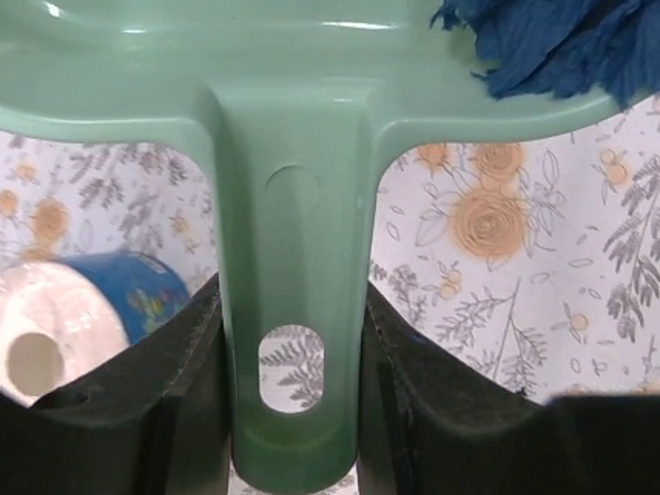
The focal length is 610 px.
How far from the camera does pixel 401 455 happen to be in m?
0.072

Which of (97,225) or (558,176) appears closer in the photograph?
(558,176)

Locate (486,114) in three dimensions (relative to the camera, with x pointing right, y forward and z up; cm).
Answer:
(2.3, 9.1, 2.0)

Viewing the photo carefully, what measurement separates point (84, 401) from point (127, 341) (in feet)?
0.812

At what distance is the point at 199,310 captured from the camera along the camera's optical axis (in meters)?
0.115

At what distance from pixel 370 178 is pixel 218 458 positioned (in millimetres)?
56

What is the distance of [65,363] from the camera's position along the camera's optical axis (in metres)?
0.309

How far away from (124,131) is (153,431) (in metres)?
0.046

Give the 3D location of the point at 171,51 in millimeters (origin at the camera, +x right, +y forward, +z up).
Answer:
(-29, 109, 36)

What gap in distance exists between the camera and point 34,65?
9.9cm

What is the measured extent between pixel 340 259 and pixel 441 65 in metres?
0.038

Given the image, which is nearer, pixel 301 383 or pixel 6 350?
pixel 6 350

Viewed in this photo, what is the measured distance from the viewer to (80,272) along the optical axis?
1.021ft

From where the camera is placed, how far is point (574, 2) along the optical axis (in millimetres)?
88

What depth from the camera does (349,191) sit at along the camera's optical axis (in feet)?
0.334

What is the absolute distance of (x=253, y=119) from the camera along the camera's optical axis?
0.310 ft

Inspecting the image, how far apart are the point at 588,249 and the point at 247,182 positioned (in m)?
0.311

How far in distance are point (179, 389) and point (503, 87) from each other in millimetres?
65

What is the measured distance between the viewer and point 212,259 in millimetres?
404

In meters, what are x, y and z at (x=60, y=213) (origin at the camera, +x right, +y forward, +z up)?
(-0.192, 0.421, 0.024)

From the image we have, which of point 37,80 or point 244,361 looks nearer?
point 37,80

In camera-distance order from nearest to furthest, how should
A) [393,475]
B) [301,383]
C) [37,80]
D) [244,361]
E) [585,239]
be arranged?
[393,475], [37,80], [244,361], [585,239], [301,383]

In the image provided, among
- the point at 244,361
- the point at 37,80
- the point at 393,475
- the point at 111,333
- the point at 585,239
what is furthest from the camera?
the point at 585,239
